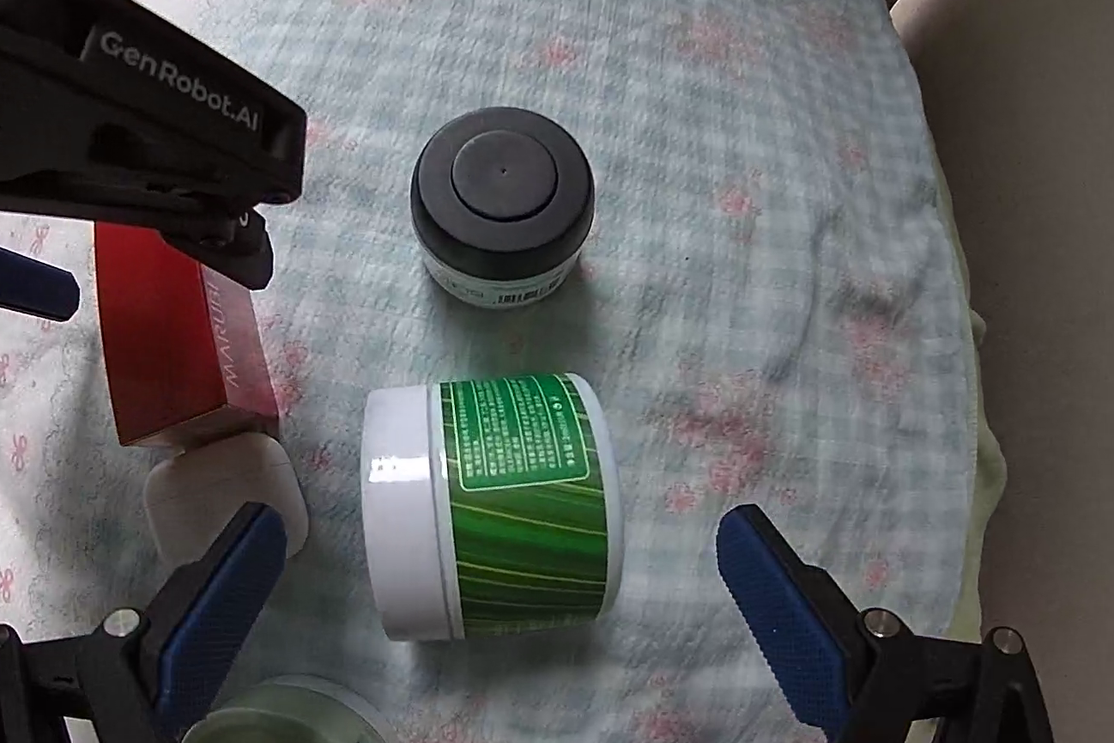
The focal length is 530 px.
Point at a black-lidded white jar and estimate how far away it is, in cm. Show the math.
Position in the image: (499, 183)
Edge pixels: (411, 207), (593, 207)
Span in the image = 593 - 411 = 182 px
Actual span ≈ 5.3 cm
Distance from the camera = focal length × actual span / span in the image = 530 × 5.3 / 182 = 15.4 cm
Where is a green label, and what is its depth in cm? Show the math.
Position in the image: (528, 508)
Edge pixels: (450, 511), (603, 494)
Span in the image = √((603 - 450)² + (511 - 494)²) = 154 px
Actual span ≈ 3.7 cm
Distance from the camera = focal length × actual span / span in the image = 530 × 3.7 / 154 = 12.7 cm
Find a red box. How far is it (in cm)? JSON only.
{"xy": [179, 330], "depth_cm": 13.2}
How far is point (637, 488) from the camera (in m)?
0.17
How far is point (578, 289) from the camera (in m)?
0.19
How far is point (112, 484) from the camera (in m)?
0.17
